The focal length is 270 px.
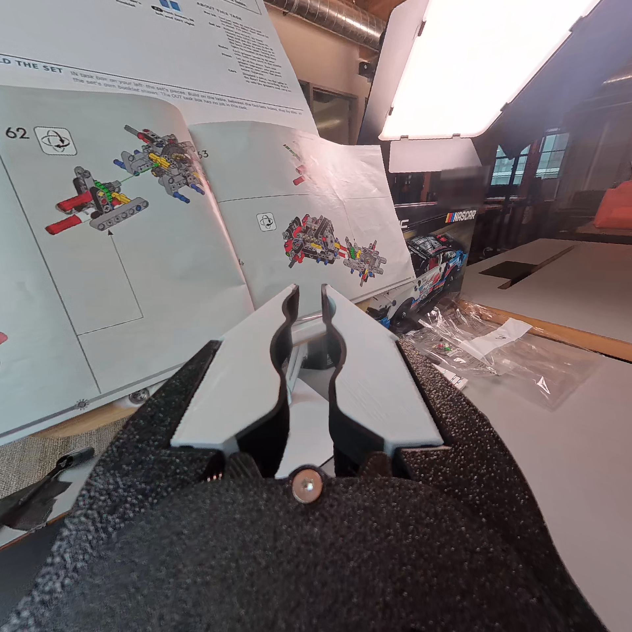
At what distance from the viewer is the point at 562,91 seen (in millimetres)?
376

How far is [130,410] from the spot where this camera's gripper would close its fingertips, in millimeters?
156

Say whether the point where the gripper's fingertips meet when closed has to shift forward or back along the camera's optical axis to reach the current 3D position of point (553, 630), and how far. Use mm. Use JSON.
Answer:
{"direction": "back", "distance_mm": 116}

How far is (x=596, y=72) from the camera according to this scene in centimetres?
33.9

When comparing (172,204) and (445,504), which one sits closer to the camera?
(445,504)

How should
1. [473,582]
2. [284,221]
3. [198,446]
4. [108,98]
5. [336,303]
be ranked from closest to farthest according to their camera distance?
[473,582]
[198,446]
[336,303]
[108,98]
[284,221]

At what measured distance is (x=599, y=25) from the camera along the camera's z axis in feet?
1.032

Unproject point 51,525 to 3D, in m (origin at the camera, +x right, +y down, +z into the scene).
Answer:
(-0.258, 0.204, 0.258)

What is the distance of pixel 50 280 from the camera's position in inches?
6.12

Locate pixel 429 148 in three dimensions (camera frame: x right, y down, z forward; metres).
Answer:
(0.218, -0.320, 0.507)

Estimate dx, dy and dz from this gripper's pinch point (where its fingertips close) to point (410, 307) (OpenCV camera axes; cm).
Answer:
(19.0, -0.3, 38.1)

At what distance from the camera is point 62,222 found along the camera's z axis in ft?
0.528

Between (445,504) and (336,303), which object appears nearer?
(445,504)

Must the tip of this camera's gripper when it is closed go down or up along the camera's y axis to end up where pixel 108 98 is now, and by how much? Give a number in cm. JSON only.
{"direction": "up", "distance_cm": 12.9}

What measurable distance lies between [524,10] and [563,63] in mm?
102

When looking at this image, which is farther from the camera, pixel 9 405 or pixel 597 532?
pixel 597 532

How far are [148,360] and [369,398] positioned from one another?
0.538ft

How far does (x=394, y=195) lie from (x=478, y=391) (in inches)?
15.09

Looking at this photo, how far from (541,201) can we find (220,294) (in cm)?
513.3

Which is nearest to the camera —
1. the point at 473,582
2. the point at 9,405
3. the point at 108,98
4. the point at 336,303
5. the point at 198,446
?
the point at 473,582

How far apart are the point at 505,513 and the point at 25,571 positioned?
1.242 feet

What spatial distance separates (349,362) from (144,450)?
2.31 inches

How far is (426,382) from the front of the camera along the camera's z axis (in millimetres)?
79

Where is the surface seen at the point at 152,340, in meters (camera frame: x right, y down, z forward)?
(-0.111, 0.017, 0.181)

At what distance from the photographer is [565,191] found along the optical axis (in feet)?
12.775

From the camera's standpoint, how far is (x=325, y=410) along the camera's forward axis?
37.9 centimetres

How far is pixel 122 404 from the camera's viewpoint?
7.09 inches
